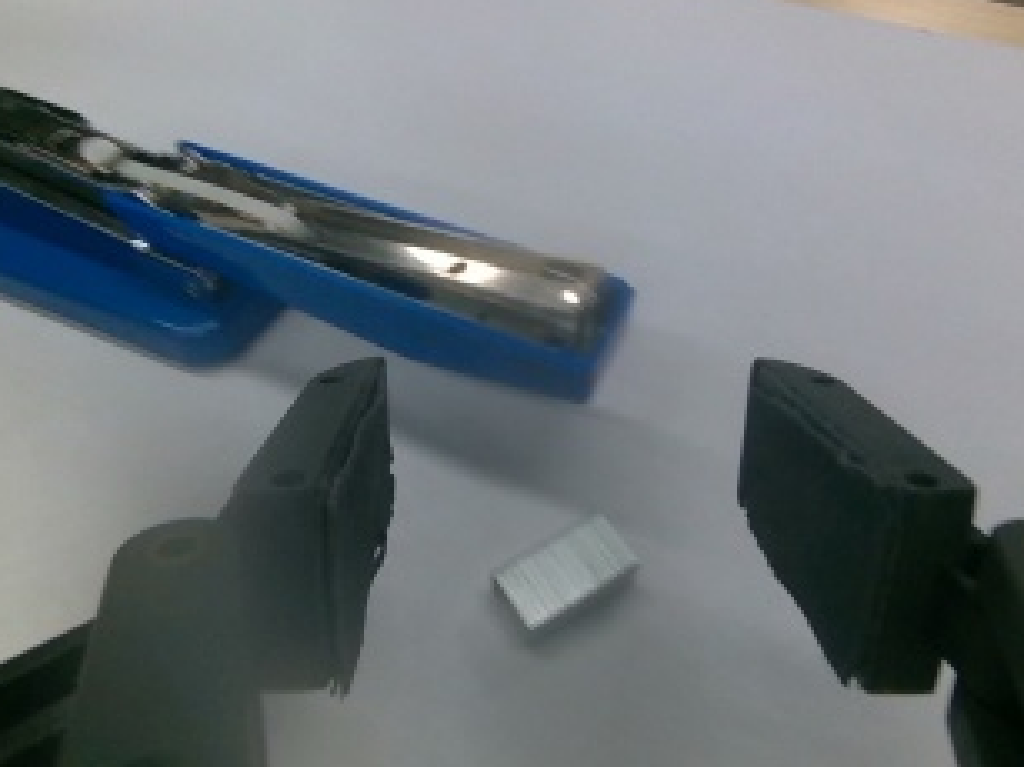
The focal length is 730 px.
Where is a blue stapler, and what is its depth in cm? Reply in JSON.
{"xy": [161, 245], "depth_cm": 16.1}
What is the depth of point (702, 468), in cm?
15.2
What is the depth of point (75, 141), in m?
0.17
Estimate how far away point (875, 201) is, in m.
0.21
